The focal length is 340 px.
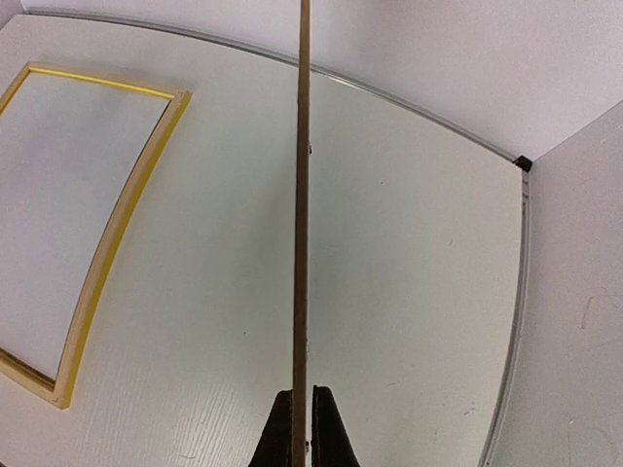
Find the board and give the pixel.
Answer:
[303,195]

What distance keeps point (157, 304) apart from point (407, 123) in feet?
1.42

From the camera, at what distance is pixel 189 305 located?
0.35 m

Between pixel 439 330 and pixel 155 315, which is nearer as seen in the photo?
pixel 155 315

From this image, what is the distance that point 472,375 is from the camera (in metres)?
0.39

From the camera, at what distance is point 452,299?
41.4cm

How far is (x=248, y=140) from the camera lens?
42.7 centimetres

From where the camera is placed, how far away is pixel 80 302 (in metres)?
0.32

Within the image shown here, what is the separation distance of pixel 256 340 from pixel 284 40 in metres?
0.44

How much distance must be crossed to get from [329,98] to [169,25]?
319 millimetres

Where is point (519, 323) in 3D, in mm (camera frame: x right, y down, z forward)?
(325, 135, 423)

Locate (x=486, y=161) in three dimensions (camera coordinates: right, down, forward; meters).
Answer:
(0.305, -0.121, 0.498)

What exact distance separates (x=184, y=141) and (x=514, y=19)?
46.3cm

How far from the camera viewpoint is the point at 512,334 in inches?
16.38

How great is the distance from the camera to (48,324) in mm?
308

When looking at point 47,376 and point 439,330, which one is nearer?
point 47,376

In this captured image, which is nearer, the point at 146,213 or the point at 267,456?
the point at 267,456

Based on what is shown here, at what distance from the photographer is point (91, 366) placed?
0.31 meters
